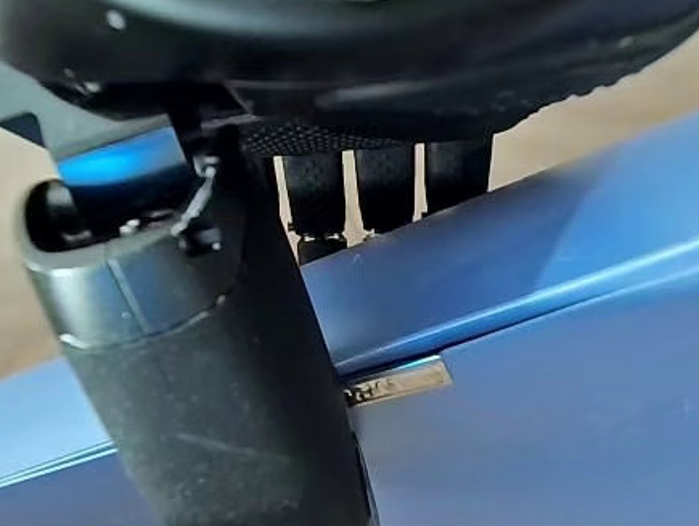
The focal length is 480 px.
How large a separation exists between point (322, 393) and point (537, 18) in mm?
50

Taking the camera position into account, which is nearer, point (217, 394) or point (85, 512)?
point (217, 394)

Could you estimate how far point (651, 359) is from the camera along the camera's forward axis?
0.081 meters

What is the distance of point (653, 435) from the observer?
0.096m

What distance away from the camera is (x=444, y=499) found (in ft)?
0.375

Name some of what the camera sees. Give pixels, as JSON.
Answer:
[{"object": "blue folder", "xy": [584, 427]}]

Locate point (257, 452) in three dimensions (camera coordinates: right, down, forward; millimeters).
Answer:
(-12, 24, 61)

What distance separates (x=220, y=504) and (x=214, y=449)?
11mm

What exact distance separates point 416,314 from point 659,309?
0.115 ft

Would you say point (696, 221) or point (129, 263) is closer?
point (129, 263)

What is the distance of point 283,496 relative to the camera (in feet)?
0.214

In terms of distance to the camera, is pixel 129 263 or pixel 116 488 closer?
pixel 129 263

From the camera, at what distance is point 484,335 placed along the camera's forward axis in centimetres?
7.7

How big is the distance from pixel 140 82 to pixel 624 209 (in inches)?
2.78

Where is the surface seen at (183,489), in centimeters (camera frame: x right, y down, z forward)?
(-2.2, 3.1, 6.3)

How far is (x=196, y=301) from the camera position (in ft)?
0.169

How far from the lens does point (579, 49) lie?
52 mm

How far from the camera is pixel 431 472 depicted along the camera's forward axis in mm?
105
